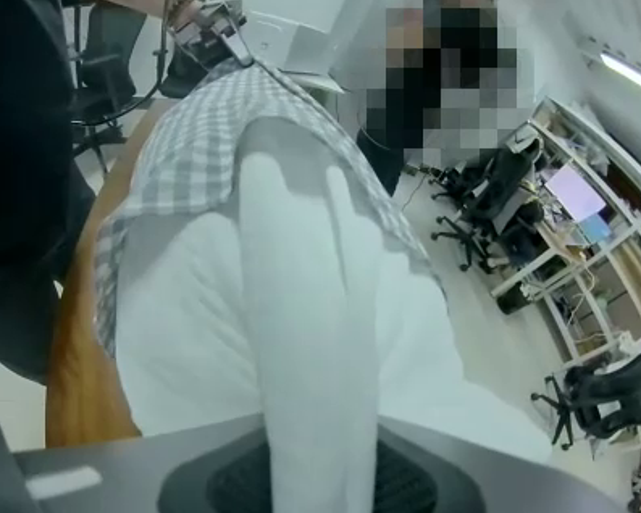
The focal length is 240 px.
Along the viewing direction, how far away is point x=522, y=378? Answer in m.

1.29m

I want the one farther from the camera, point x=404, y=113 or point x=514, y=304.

point x=514, y=304

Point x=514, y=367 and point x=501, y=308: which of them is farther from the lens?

point x=501, y=308

